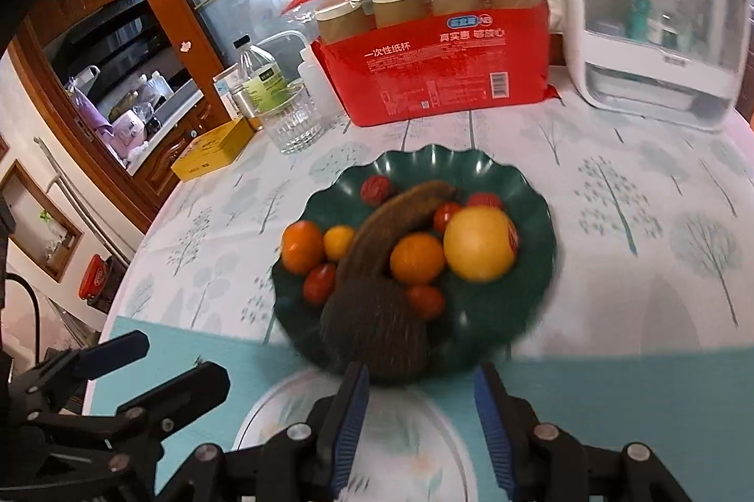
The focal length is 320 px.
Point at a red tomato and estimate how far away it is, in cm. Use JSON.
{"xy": [319, 284], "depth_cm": 24.5}
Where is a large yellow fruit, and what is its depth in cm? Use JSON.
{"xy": [479, 240], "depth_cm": 20.9}
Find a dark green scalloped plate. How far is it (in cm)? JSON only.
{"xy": [485, 315], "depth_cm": 22.3}
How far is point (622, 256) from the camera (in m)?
0.229
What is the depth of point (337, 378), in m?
0.234
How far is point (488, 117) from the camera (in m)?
0.365
